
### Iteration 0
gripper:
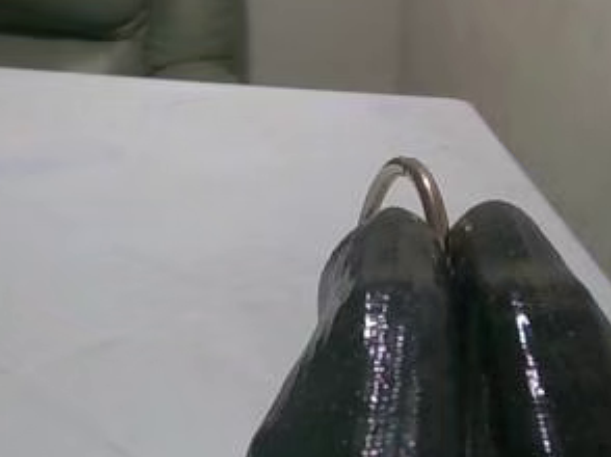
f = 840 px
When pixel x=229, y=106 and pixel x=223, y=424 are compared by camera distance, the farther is pixel x=229, y=106.
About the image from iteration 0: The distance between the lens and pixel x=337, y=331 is 7.2 centimetres.
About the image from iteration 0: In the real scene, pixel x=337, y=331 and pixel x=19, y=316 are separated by 35.4 centimetres, point to point.

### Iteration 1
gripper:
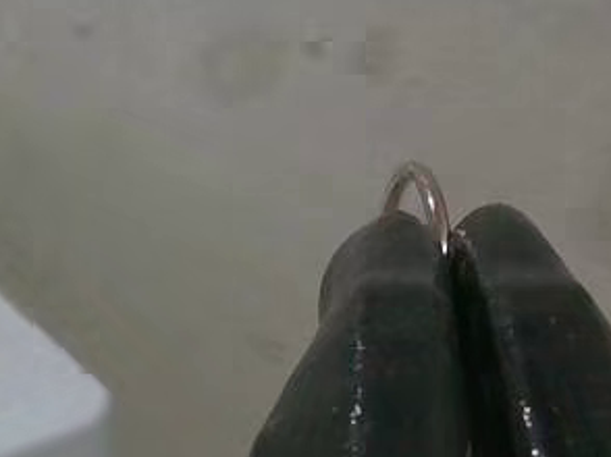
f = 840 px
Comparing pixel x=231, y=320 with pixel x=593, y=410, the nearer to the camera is pixel x=593, y=410.
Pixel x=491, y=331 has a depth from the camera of 7.1 centimetres.
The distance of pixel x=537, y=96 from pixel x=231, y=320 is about 25.6 centimetres.

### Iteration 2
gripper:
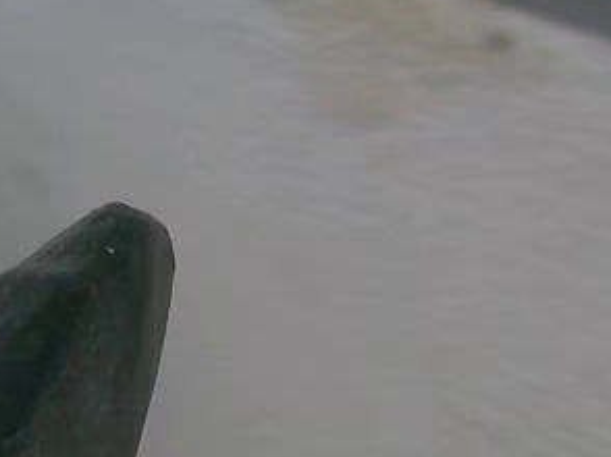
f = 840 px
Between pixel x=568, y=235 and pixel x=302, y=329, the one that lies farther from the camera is pixel x=302, y=329.
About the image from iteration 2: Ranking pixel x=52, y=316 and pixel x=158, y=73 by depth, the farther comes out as pixel x=158, y=73.
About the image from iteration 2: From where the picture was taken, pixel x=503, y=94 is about 20.1 centimetres away.
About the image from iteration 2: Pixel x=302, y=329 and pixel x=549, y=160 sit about 13.0 centimetres from each other.
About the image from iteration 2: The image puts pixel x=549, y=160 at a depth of 19.7 centimetres.
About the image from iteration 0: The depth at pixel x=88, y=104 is 84.0 centimetres.
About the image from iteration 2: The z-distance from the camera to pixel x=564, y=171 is 19.5 centimetres.
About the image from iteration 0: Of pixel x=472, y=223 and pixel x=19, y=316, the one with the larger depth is pixel x=19, y=316.
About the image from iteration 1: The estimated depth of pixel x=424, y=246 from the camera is 8.7 centimetres.
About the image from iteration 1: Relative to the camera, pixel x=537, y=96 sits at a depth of 33.0 centimetres.
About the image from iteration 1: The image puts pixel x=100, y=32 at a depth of 57.4 centimetres.
